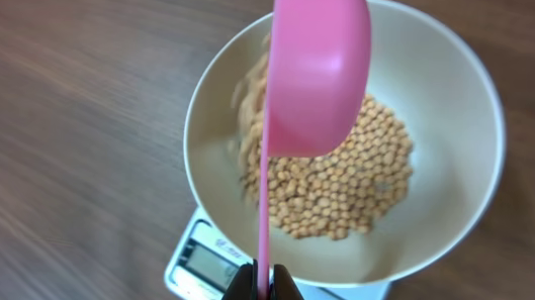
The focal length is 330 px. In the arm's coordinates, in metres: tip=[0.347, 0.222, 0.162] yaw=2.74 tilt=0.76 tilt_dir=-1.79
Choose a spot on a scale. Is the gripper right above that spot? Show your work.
Scale: pixel (207, 261)
Going straight down, the gripper lands at: (301, 271)
Offset right in the picture ≈ -0.071 m
Offset up in the picture ≈ 0.008 m
Picture right, in the arm's axes = (cos(yaw), sin(yaw)) = (cos(2.74), sin(2.74)) = (-0.920, 0.391)
Picture up, in the arm's axes = (-sin(yaw), cos(yaw)) = (-0.391, -0.920)
Move = offset right × picture right + offset up × picture up = -0.071 × (-0.920, 0.391) + 0.008 × (-0.391, -0.920) = (0.062, -0.035) m
Goal = tip + move = (0.347, 0.222) + (0.062, -0.035) = (0.409, 0.187) m
Distance to move = √(0.062² + (-0.035)²) = 0.071 m
Lined up (within 0.02 m)? 0.071 ≥ 0.02, so no
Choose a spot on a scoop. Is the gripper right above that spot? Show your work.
Scoop: pixel (320, 51)
Going straight down, the gripper lands at: (301, 271)
Offset right in the picture ≈ 0.019 m
Offset up in the picture ≈ 0.067 m
Picture right, in the arm's axes = (cos(yaw), sin(yaw)) = (cos(2.74), sin(2.74)) = (-0.920, 0.391)
Picture up, in the arm's axes = (-sin(yaw), cos(yaw)) = (-0.391, -0.920)
Move = offset right × picture right + offset up × picture up = 0.019 × (-0.920, 0.391) + 0.067 × (-0.391, -0.920) = (-0.044, -0.054) m
Goal = tip + move = (0.347, 0.222) + (-0.044, -0.054) = (0.303, 0.168) m
Distance to move = √((-0.044)² + (-0.054)²) = 0.070 m
Lined up (within 0.02 m)? 0.070 ≥ 0.02, so no
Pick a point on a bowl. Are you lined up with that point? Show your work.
Bowl: pixel (430, 81)
Going straight down, the gripper lands at: (301, 271)
Offset right in the picture ≈ 0.088 m
Offset up in the picture ≈ 0.112 m
Picture right, in the arm's axes = (cos(yaw), sin(yaw)) = (cos(2.74), sin(2.74)) = (-0.920, 0.391)
Picture up, in the arm's axes = (-sin(yaw), cos(yaw)) = (-0.391, -0.920)
Move = offset right × picture right + offset up × picture up = 0.088 × (-0.920, 0.391) + 0.112 × (-0.391, -0.920) = (-0.125, -0.069) m
Goal = tip + move = (0.347, 0.222) + (-0.125, -0.069) = (0.222, 0.153) m
Distance to move = √((-0.125)² + (-0.069)²) = 0.143 m
Lined up (within 0.02 m)? 0.143 ≥ 0.02, so no
